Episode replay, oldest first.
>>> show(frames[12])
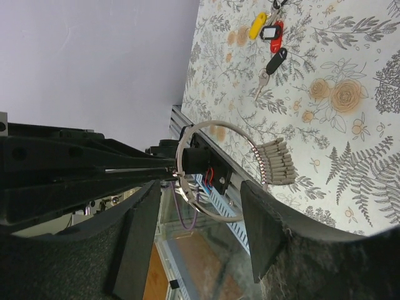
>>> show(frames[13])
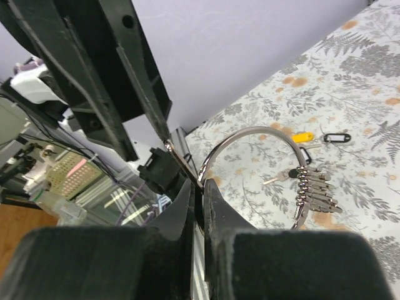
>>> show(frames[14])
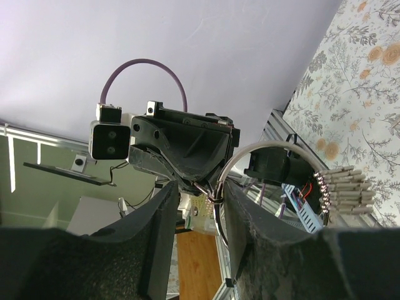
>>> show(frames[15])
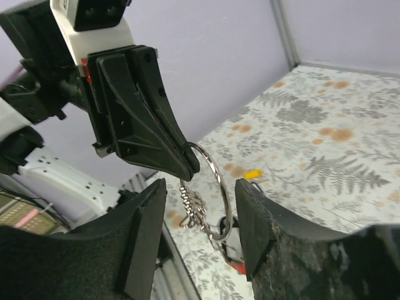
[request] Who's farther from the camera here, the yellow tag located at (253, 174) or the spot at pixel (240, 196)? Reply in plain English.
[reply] For the yellow tag located at (253, 174) versus the spot at pixel (240, 196), the deeper object is the yellow tag located at (253, 174).
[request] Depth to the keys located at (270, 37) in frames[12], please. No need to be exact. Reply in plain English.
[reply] The range from the camera to the keys located at (270, 37) in frames[12] is 40cm.
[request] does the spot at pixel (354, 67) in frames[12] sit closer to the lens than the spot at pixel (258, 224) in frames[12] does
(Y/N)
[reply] N
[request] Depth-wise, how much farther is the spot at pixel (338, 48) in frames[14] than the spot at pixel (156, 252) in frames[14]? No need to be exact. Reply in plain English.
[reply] The spot at pixel (338, 48) in frames[14] is more remote from the camera than the spot at pixel (156, 252) in frames[14] by 49cm.
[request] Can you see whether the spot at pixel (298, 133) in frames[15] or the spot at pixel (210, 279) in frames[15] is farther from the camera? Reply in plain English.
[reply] Measured from the camera, the farther of the spot at pixel (298, 133) in frames[15] and the spot at pixel (210, 279) in frames[15] is the spot at pixel (298, 133) in frames[15].
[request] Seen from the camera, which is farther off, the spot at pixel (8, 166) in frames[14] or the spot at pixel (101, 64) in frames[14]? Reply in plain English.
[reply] For the spot at pixel (8, 166) in frames[14] versus the spot at pixel (101, 64) in frames[14], the deeper object is the spot at pixel (8, 166) in frames[14].
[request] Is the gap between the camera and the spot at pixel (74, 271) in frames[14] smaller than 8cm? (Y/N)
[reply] Y
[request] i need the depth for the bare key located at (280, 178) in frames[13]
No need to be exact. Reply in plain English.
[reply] The bare key located at (280, 178) in frames[13] sits 49cm from the camera.
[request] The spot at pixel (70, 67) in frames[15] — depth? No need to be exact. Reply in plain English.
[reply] The estimated depth of the spot at pixel (70, 67) in frames[15] from the camera is 26cm.
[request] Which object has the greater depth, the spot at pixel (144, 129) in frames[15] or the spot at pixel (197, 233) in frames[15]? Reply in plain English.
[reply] Of the spot at pixel (144, 129) in frames[15] and the spot at pixel (197, 233) in frames[15], the camera is farther from the spot at pixel (197, 233) in frames[15].
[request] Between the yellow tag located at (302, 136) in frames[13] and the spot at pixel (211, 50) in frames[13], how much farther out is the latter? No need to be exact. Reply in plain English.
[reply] The difference in camera distance, the spot at pixel (211, 50) in frames[13] minus the yellow tag located at (302, 136) in frames[13], is 20cm.
